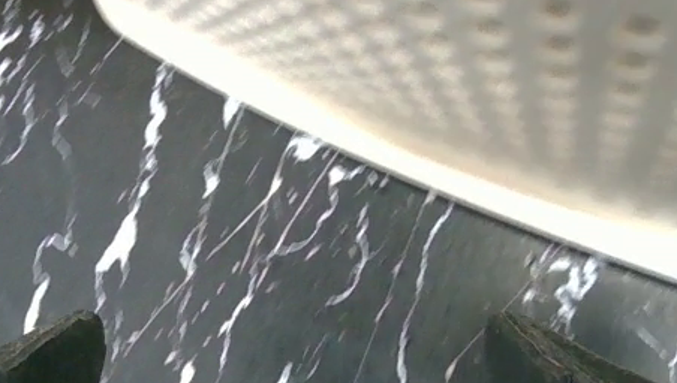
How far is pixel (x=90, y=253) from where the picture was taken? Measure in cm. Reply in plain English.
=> From the viewpoint of this photo, pixel (x=90, y=253) is 29.9 cm away.
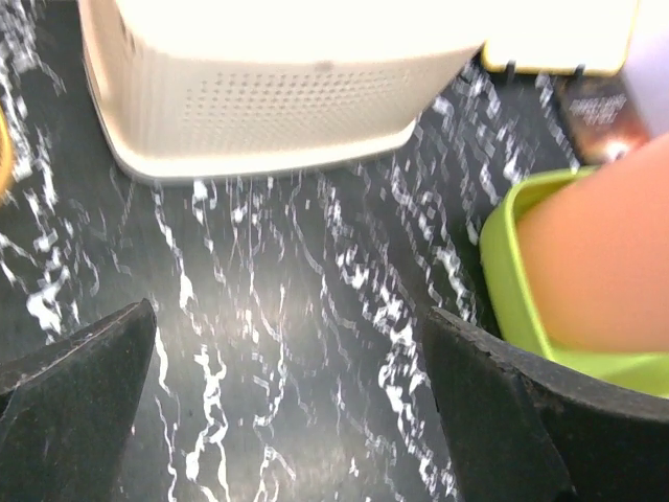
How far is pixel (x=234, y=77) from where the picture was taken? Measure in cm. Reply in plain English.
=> From the viewpoint of this photo, pixel (x=234, y=77) is 33.7 cm away.
